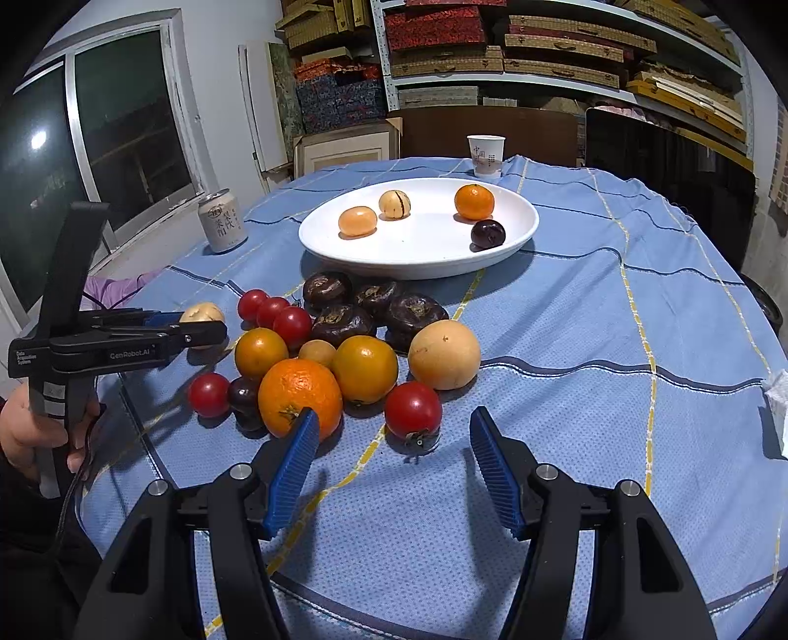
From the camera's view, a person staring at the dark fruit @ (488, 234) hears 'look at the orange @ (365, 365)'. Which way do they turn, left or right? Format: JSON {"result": "left"}
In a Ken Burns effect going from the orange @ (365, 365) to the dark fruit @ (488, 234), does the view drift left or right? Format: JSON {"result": "right"}
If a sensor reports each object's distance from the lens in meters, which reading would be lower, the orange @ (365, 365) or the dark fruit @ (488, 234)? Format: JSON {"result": "the orange"}
